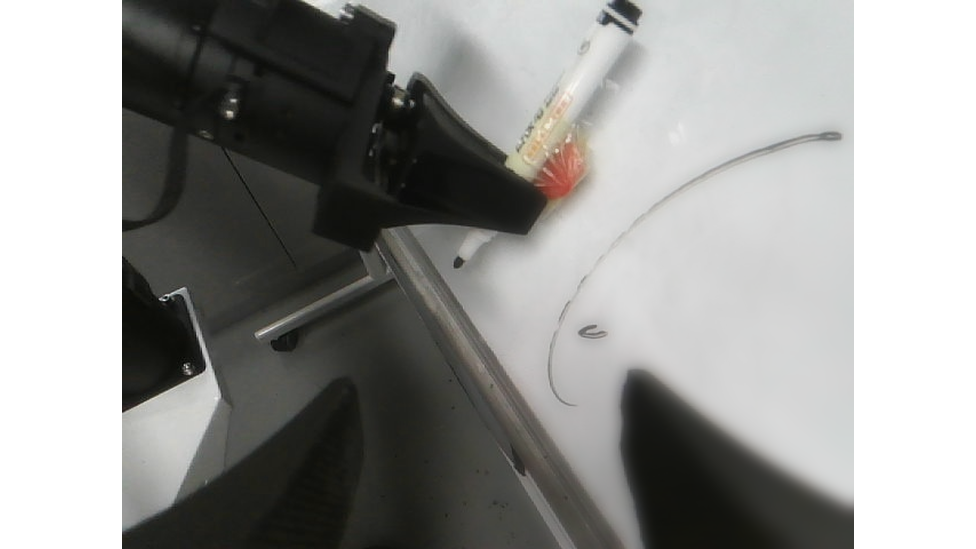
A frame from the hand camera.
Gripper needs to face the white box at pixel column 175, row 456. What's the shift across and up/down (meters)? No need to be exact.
left: 0.22 metres / down: 0.19 metres

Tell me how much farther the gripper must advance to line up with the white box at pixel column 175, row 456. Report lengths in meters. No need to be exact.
0.23 metres

